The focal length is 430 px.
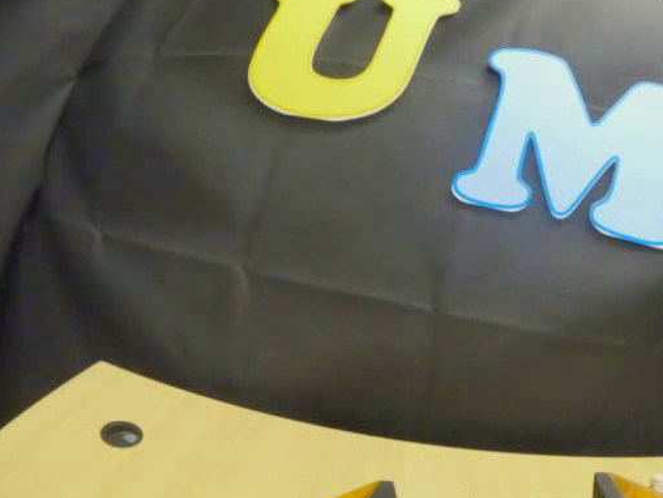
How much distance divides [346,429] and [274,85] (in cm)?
72.6

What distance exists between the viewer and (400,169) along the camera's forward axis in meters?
0.679

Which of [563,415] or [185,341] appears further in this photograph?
[185,341]

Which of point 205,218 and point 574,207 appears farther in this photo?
point 205,218

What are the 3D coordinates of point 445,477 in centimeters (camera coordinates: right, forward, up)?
(12.5, 45.4, -33.6)

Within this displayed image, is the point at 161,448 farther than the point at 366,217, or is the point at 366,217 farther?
the point at 366,217

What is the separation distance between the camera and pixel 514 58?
625mm

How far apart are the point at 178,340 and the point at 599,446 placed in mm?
894

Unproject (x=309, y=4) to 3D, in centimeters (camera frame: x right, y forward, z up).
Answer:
(-10.2, 70.2, 53.8)

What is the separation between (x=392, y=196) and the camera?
68.5 cm

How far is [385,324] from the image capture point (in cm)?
69.9

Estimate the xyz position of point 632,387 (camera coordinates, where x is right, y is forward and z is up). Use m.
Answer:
(0.558, 0.600, -0.303)

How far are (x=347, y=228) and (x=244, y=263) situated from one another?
201mm

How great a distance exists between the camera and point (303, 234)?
2.365 ft

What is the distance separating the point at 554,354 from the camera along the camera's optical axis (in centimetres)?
63.5

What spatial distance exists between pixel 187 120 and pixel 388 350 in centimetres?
62.8

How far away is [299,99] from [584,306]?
0.660 metres

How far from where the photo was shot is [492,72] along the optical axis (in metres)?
0.637

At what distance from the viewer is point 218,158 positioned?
0.749m

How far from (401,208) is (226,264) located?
33.4 cm

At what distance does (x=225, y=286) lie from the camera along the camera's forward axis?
0.759 m
